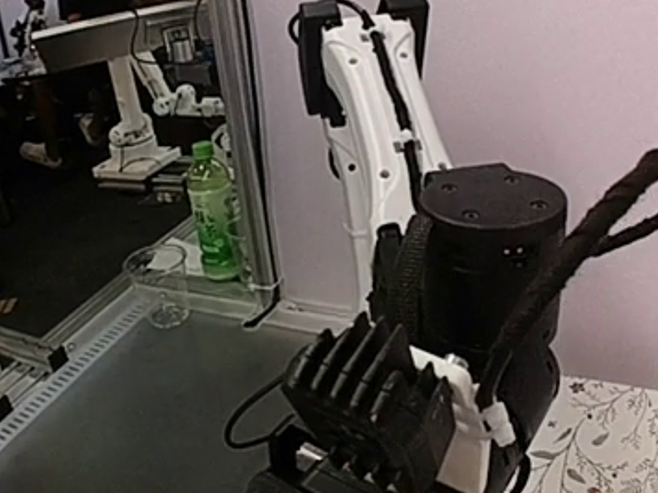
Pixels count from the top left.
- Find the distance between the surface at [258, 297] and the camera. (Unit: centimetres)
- 86.5 cm
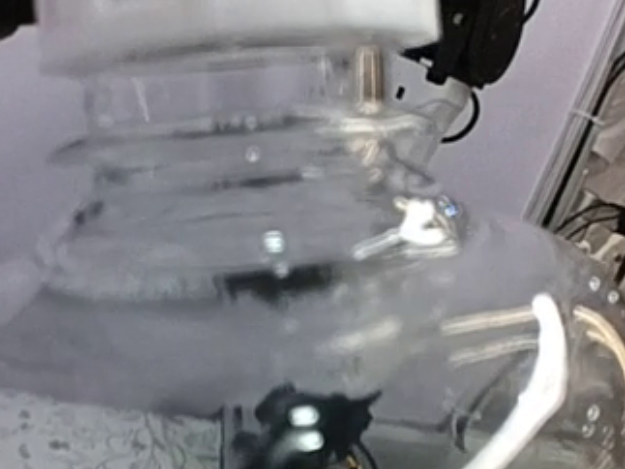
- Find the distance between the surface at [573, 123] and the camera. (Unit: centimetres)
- 69.6 cm
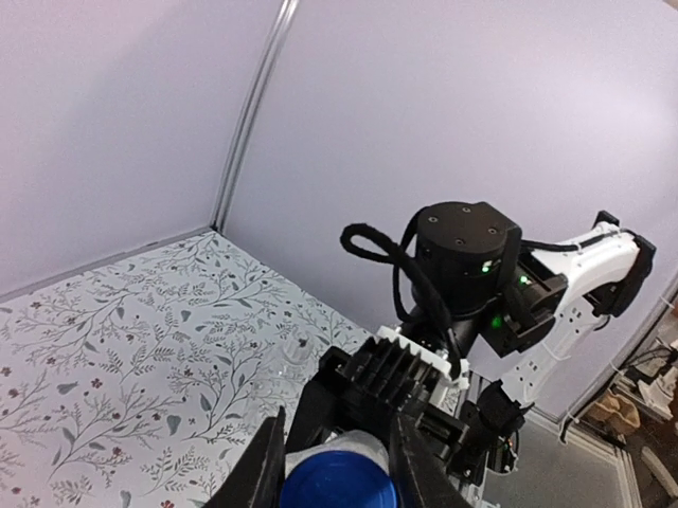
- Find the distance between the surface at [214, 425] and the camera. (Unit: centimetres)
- 43.8 cm
